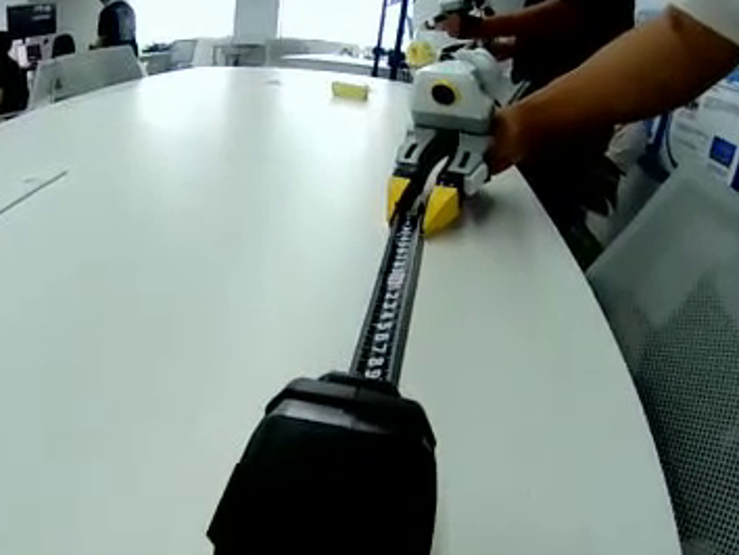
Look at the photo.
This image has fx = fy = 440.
Operator: How far is the surface at x=276, y=382 beyond the surface at x=122, y=424 as seen from the camera? (Unit: inches) Leave out the unit.
Robot: 1.6
Operator: How far is the surface at x=67, y=278 beyond the surface at x=132, y=541 as seen from the camera? (Unit: inches) Leave out the unit.
Robot: 5.2
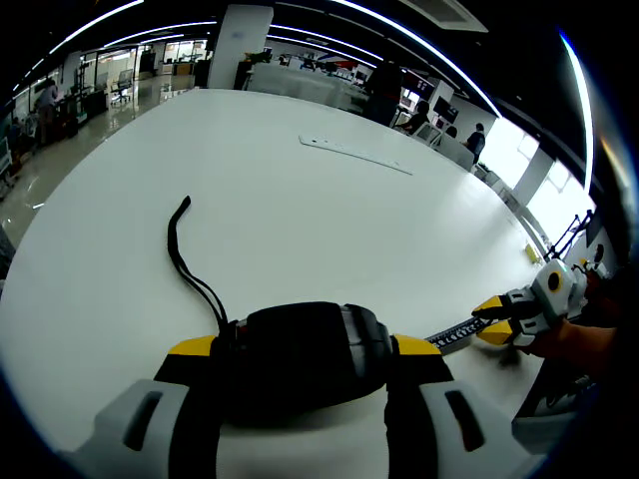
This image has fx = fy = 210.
Operator: How far is the surface at x=482, y=206 beyond the surface at x=234, y=294 as seen from the camera? (Unit: inches) Leave out the unit.
Robot: 19.0
Operator: How far is the surface at x=203, y=258 beyond the surface at x=364, y=397 as seen from the camera? (Unit: inches) Leave out the unit.
Robot: 1.6
